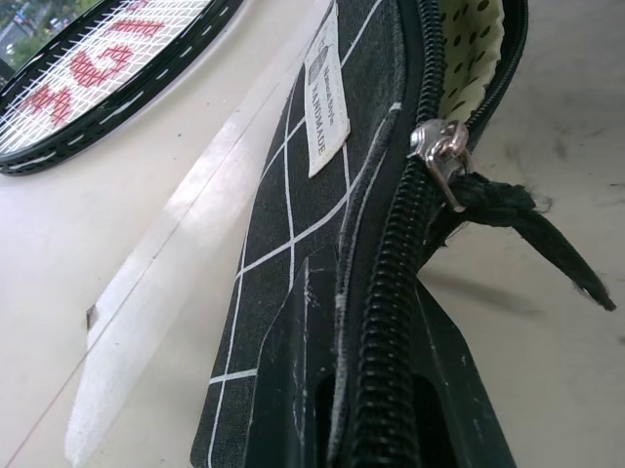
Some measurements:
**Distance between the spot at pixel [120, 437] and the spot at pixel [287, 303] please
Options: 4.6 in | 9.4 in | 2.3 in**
4.6 in

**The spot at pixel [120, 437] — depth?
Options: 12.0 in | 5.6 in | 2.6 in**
5.6 in

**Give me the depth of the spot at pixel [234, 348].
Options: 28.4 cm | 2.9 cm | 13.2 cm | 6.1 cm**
13.2 cm

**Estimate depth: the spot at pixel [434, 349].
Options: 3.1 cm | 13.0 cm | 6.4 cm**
6.4 cm

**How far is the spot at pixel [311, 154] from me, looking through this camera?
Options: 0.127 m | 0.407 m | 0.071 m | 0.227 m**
0.127 m

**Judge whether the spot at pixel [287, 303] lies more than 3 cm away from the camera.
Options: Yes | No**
Yes

